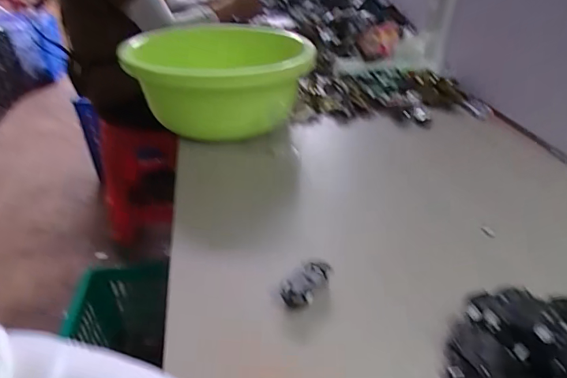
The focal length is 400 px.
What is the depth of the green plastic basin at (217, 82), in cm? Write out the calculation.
Edges: (118, 62), (316, 62)
Physical size ≈ 34.7 cm
Apparent size = 316 - 118 = 198 px
Depth = focal length * physical size / apparent size = 400 * 34.7 / 198 = 70.1 cm
